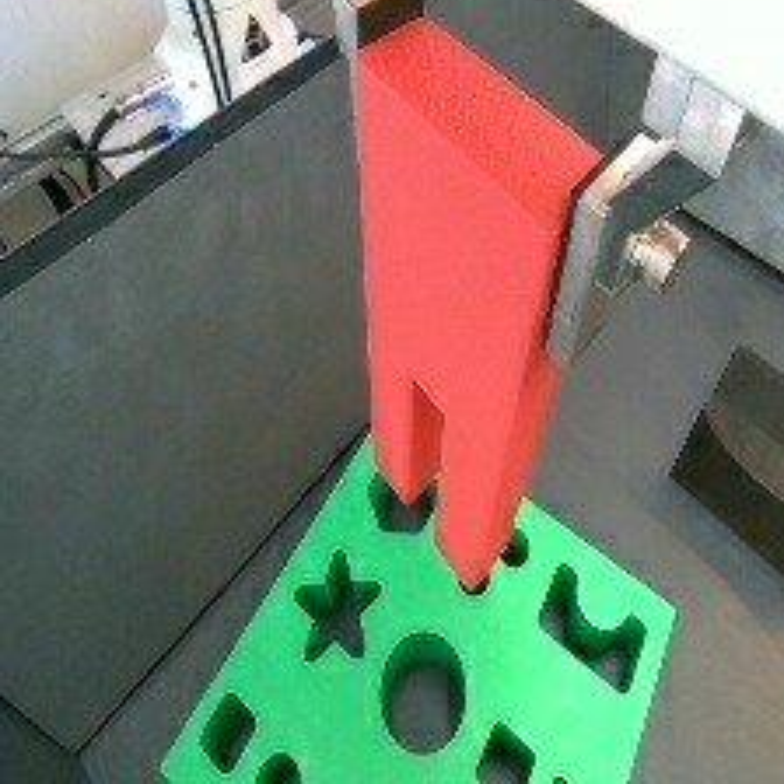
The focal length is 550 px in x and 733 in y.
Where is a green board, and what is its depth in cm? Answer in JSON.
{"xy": [344, 544], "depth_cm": 37.7}
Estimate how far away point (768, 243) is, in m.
0.551
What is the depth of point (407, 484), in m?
0.236
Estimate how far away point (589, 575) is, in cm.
36.4
